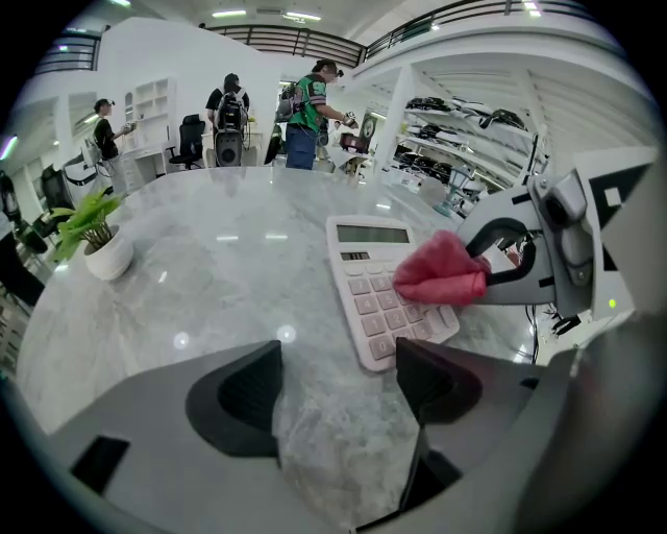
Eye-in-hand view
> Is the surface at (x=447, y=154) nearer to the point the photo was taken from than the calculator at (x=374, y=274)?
Nope.
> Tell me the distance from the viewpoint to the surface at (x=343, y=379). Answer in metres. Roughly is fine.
0.10
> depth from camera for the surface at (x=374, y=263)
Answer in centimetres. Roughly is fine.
16
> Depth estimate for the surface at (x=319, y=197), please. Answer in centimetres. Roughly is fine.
32
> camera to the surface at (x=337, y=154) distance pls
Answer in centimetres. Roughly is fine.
158
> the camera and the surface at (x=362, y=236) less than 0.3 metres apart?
Yep.
